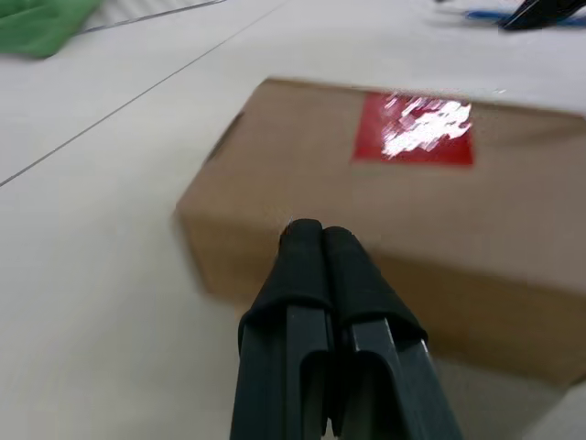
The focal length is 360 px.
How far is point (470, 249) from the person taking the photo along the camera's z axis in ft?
0.320

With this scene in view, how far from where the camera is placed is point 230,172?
12.5 cm

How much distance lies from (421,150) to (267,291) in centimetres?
8.9

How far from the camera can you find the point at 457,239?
100 mm

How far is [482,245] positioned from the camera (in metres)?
0.098

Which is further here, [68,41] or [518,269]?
[68,41]

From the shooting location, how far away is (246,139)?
5.42 inches

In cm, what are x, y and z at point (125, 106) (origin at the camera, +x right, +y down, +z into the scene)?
(-14.3, -9.8, 30.7)

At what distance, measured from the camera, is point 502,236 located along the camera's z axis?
100mm

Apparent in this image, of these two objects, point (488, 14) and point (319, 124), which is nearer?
point (319, 124)

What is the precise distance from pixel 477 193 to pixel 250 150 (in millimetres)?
78

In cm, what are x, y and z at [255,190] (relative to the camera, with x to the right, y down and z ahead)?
(-1.2, -1.0, 12.0)

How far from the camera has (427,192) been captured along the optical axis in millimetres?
115

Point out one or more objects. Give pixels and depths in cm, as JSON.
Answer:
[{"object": "box", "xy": [302, 174], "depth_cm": 12.5}, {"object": "blue cutter", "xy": [481, 16], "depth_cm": 38.3}]

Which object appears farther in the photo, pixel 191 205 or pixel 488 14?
pixel 488 14

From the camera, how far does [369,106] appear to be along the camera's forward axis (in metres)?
0.148

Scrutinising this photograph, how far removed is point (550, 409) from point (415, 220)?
3.27 inches

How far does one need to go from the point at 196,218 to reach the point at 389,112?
0.284 ft
